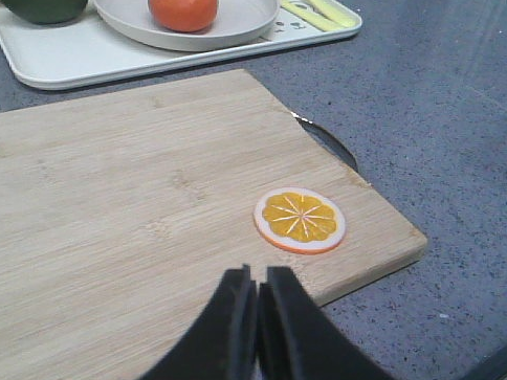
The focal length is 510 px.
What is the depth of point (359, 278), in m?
0.303
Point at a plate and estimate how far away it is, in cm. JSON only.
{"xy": [248, 8], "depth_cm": 61.2}
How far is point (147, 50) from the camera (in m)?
0.510
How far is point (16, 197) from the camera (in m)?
0.320
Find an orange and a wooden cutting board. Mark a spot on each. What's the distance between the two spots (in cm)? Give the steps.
Orange: at (296, 220), depth: about 32.3 cm
Wooden cutting board: at (85, 221), depth: about 31.0 cm
Offset in the image plane: about 12.8 cm
Depth offset = 32.3 - 31.0 = 1.3 cm
Total distance = sqrt(offset in the image plane^2 + depth offset^2) = sqrt(12.8^2 + 1.3^2) = 12.9 cm
